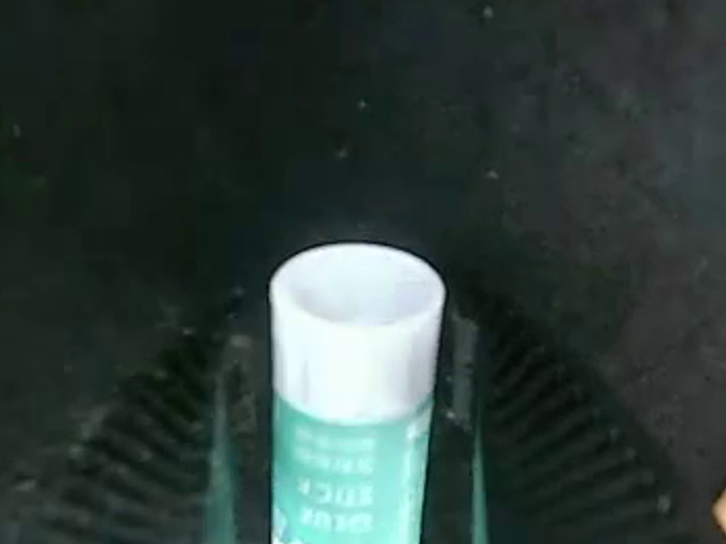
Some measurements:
**Question:** How far back from the lens is the point at (x=348, y=118)? Tell me briefly.
**Answer:** In this image, the depth of the point at (x=348, y=118) is roughly 111 millimeters.

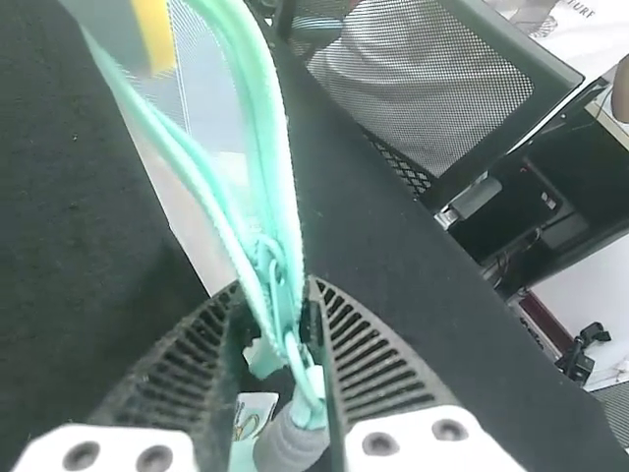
**Question:** How far back from the lens is the point at (x=245, y=229)? Tell me briefly.
**Answer:** In this image, the depth of the point at (x=245, y=229) is roughly 129 millimeters.

